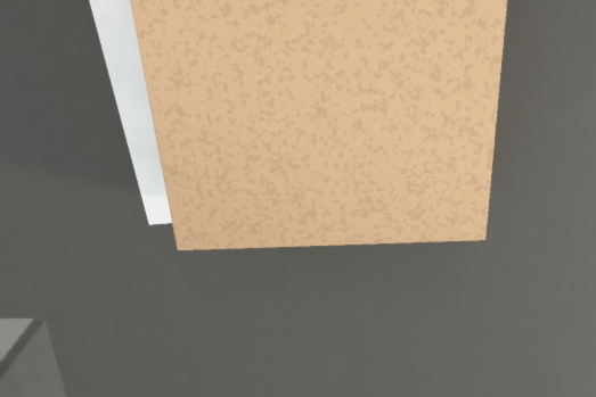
### To center the gripper on the box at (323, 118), go left or right?
A: right B: left
B: left

### what depth is the box at
A: 102 centimeters B: 184 centimeters C: 57 centimeters D: 32 centimeters
D: 32 centimeters

### How far away from the fingertips is the surface at (31, 39)?
A: 34 centimeters B: 159 centimeters C: 73 centimeters
A: 34 centimeters

### How far to the left or right of where the gripper is pointing is the surface at (50, 57)?
A: 17 centimeters right B: 17 centimeters left
B: 17 centimeters left

### How far left or right should I steer the arm to line up with the surface at (561, 273)?
A: 13 centimeters right B: 13 centimeters left
A: 13 centimeters right

### Along the gripper's forward direction, how far do the fingertips have left to the surface at (561, 273)?
A: 53 centimeters B: 10 centimeters C: 17 centimeters D: 30 centimeters
D: 30 centimeters

